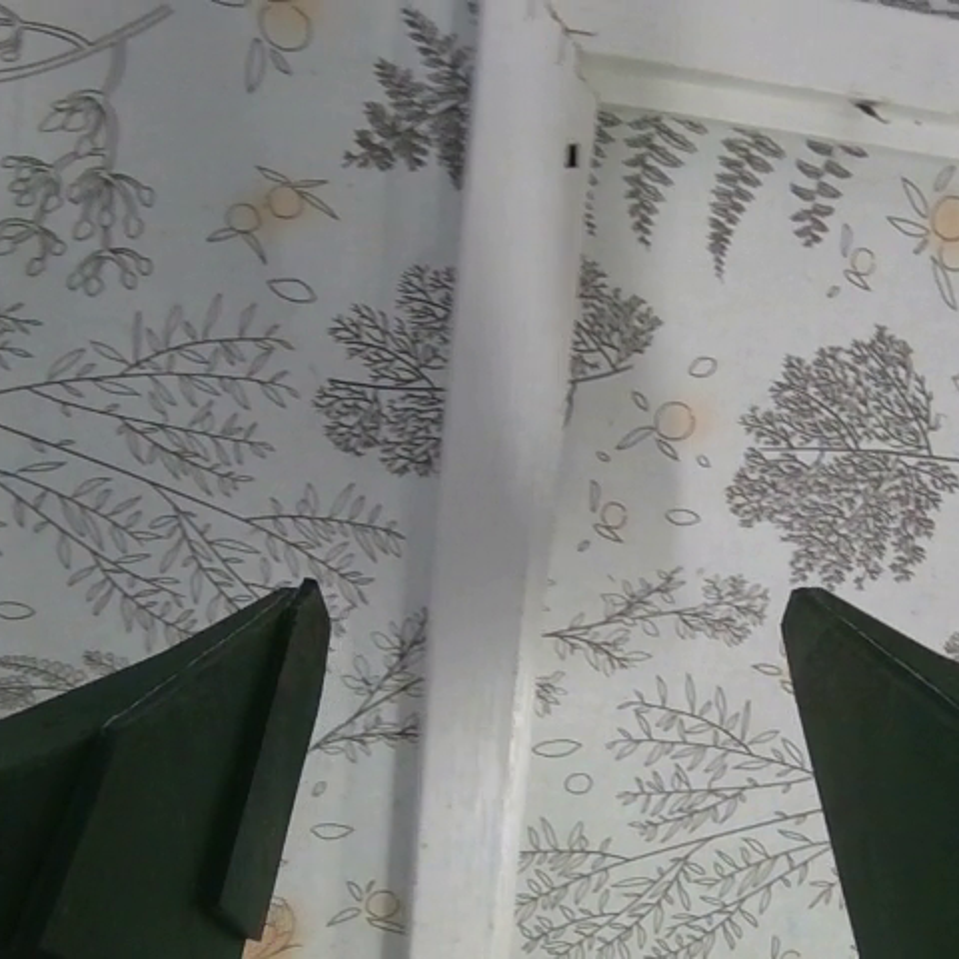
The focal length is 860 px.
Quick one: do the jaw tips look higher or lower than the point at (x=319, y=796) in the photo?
Higher.
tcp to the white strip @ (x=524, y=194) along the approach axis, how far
About 0.074 m.
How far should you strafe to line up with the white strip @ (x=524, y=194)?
Left 0.007 m.
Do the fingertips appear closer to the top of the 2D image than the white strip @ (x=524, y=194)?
No.
